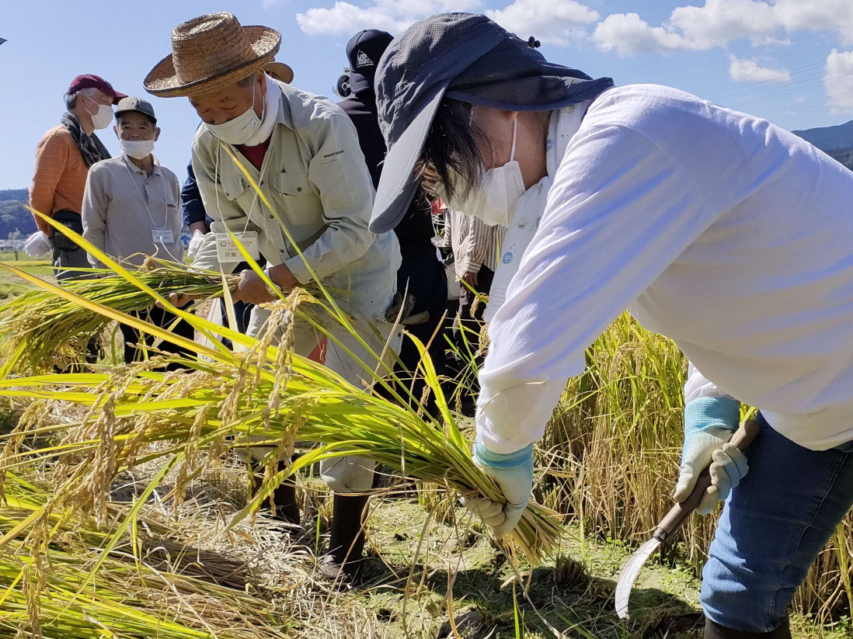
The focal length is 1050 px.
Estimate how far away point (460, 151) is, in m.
1.466
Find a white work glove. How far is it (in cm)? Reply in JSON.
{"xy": [711, 451], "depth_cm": 163.6}
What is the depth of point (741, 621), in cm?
154.7
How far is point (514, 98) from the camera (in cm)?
141.8
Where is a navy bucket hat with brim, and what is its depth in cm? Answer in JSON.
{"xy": [461, 78], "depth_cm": 142.2}
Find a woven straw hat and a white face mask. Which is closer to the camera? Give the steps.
Woven straw hat: pixel (212, 56), depth ≈ 248.5 cm
White face mask: pixel (494, 190), depth ≈ 147.8 cm
Comparison: 147.8 < 248.5
Closer: white face mask
